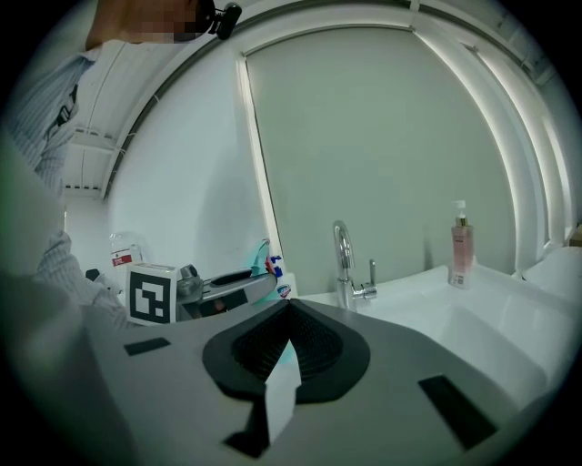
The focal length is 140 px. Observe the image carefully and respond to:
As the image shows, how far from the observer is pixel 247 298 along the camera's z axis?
0.159 m

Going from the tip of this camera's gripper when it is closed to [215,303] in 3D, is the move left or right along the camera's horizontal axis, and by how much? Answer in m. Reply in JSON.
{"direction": "left", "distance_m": 0.081}

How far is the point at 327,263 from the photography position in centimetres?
57.4

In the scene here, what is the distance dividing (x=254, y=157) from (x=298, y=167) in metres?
0.225

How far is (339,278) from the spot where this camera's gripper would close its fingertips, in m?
0.282

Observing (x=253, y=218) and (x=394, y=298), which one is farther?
(x=253, y=218)

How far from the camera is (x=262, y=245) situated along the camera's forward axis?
0.225 meters

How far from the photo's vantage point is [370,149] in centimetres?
49.8

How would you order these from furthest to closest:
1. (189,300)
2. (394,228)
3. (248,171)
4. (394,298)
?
(248,171) > (394,228) > (394,298) > (189,300)

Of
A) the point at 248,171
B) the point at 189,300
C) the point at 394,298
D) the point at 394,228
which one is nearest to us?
the point at 189,300

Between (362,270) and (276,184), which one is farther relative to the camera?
(276,184)

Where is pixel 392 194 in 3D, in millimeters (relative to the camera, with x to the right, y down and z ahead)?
(421, -156, 488)

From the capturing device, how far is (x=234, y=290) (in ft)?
0.502

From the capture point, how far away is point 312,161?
0.568 m

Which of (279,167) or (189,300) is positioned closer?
(189,300)

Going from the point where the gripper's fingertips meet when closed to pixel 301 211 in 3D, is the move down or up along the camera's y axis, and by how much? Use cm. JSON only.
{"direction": "up", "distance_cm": 14.1}

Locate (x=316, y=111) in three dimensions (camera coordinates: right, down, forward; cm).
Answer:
(12.5, -59.3, 54.4)

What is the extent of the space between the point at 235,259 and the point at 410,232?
746 mm

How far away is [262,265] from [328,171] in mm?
506

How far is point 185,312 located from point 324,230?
53.0cm

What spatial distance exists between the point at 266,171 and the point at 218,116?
0.453m

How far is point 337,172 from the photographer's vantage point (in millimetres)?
543

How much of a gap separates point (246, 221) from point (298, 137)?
0.460m

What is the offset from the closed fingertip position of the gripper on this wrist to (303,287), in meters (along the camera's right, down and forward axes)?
(0.061, 0.202, 0.497)

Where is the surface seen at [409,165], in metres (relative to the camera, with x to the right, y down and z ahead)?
(0.517, -0.291, 0.456)

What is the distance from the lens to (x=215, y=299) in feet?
0.454

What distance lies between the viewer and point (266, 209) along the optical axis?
615 mm
